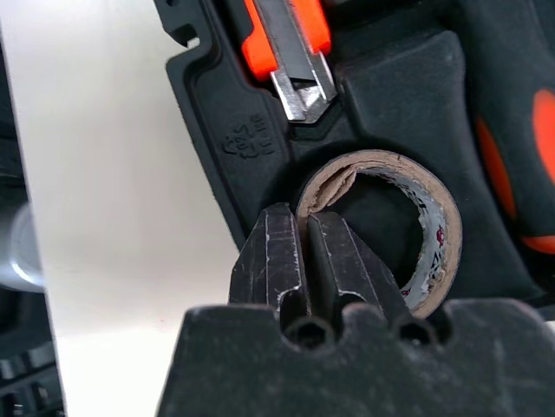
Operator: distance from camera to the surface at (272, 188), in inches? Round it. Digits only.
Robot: 4
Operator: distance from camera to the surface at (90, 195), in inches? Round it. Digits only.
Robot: 5
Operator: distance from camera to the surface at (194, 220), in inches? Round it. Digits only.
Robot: 5
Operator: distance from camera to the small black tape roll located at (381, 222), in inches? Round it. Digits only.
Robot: 4
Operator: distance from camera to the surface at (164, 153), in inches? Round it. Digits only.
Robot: 5
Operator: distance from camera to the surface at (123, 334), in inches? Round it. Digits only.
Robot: 5
